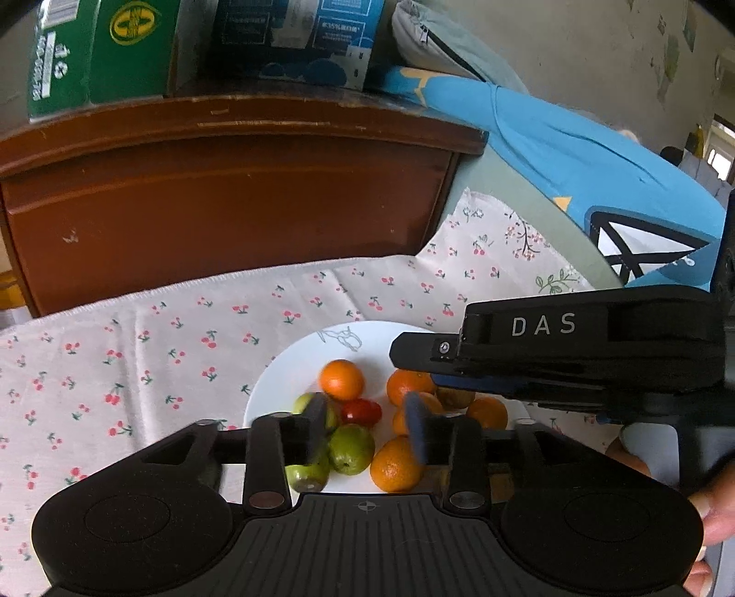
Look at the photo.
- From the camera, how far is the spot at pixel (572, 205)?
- 257 mm.
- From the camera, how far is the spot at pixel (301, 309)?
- 294 mm.
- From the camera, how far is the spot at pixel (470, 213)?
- 349 mm.
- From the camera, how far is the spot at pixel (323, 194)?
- 295 mm.
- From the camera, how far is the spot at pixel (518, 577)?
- 38 mm.
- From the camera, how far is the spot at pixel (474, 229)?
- 350 mm.
